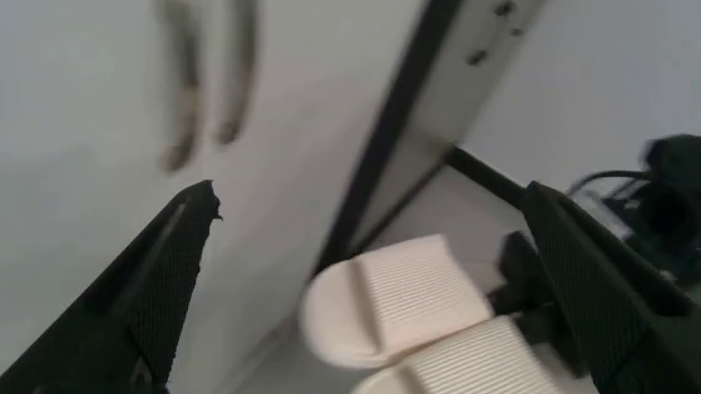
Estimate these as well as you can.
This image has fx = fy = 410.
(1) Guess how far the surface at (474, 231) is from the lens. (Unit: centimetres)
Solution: about 117.2 cm
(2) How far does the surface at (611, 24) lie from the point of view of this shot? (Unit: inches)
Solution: about 37.8 in
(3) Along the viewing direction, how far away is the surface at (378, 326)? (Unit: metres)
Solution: about 0.302 m
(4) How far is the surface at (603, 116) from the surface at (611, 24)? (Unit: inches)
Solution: about 8.7 in
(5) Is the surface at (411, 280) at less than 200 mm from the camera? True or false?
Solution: false
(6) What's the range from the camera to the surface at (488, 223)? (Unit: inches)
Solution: about 47.8 in
